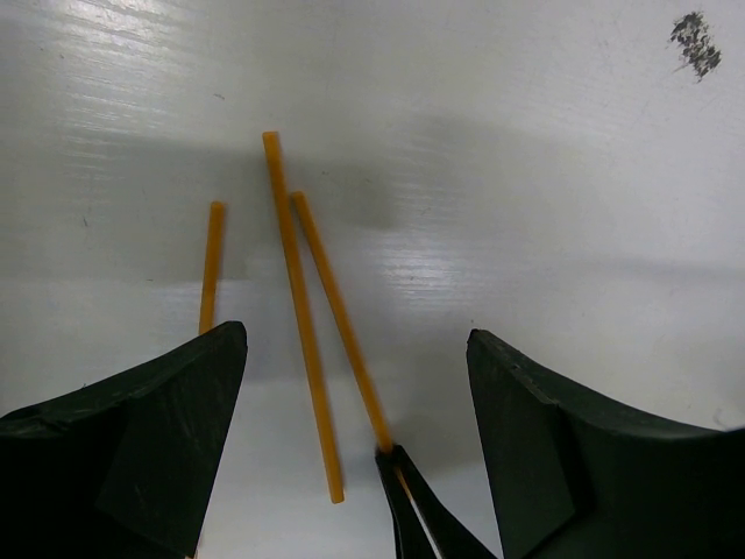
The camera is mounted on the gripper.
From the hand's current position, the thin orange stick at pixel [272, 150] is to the left.
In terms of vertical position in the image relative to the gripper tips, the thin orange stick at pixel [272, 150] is further up.
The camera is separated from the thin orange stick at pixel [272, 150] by 15 cm.
